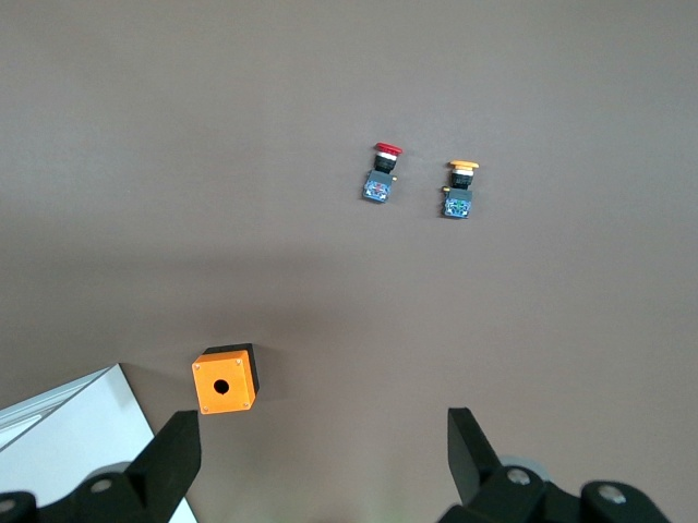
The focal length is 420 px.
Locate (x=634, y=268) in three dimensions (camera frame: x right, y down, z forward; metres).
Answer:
(0.416, 0.008, 0.616)

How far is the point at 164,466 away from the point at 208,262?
528 mm

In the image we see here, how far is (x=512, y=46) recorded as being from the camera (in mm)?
567

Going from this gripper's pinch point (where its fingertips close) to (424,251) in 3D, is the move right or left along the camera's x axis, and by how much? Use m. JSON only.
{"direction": "right", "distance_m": 0.117}

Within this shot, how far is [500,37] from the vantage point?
0.57 meters

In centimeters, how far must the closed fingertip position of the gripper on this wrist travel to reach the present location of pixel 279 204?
47.4

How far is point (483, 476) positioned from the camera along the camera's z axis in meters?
0.11

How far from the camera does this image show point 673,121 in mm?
581

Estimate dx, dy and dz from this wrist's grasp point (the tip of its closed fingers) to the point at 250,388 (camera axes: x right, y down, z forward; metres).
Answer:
(-0.133, 0.118, 0.434)

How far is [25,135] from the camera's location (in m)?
0.59

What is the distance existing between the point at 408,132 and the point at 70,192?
0.49 m

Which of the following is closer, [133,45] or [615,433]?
[133,45]

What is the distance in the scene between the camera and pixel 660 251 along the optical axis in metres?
0.61

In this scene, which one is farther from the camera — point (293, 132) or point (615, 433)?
point (615, 433)

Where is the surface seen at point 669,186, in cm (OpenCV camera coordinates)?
(45.3, -10.9, 59.6)

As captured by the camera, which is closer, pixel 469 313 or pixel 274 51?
pixel 274 51

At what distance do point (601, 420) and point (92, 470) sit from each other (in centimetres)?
72.5

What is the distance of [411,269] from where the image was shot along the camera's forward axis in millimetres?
620

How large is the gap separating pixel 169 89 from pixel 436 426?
63.5 centimetres

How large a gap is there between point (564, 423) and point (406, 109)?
1.762 feet

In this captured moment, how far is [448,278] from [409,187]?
14.4 cm

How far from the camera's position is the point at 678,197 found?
598 millimetres

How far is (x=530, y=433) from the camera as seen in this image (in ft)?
2.17

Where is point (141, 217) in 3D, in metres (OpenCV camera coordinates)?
(-0.306, -0.067, 0.611)

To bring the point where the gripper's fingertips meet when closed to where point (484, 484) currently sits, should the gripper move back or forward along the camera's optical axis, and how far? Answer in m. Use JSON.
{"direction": "back", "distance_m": 0.058}
